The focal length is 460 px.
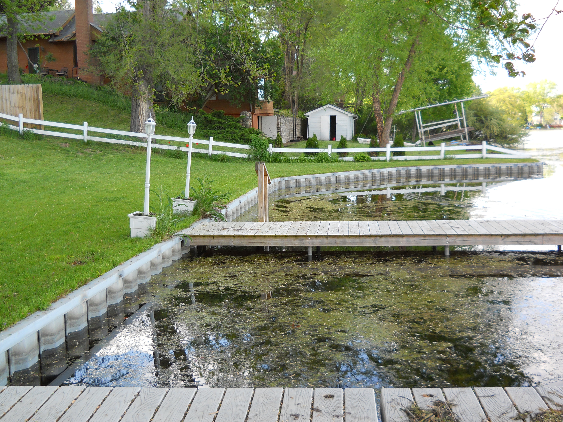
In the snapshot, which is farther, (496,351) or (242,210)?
(242,210)

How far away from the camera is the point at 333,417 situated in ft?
8.64

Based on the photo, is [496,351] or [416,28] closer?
[496,351]

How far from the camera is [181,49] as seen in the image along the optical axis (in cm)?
1691

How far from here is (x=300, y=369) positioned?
3875 millimetres

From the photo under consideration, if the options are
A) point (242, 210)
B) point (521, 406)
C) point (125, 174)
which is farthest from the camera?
point (125, 174)

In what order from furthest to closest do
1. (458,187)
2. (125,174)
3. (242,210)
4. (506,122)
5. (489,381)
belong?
(506,122), (458,187), (125,174), (242,210), (489,381)

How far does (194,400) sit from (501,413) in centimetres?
182

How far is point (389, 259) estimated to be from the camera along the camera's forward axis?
23.8ft

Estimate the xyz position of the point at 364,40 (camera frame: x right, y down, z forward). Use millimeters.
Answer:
(3839, -7941, 21297)

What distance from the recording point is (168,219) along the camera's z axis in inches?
293

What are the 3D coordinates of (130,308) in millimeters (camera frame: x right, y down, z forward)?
(-1761, 1136, 5363)

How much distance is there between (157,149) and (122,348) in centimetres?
1520

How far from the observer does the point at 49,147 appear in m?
16.1

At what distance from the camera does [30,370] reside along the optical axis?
389 cm

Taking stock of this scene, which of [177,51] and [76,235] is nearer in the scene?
[76,235]

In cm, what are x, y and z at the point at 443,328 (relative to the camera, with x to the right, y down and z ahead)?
(164, 119, 465)

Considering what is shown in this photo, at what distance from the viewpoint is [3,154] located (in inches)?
550

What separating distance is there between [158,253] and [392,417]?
471 centimetres

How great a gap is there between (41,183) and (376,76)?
54.2ft

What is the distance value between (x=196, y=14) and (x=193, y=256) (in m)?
4.12

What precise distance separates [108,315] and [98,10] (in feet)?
120

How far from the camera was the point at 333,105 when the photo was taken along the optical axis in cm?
3378
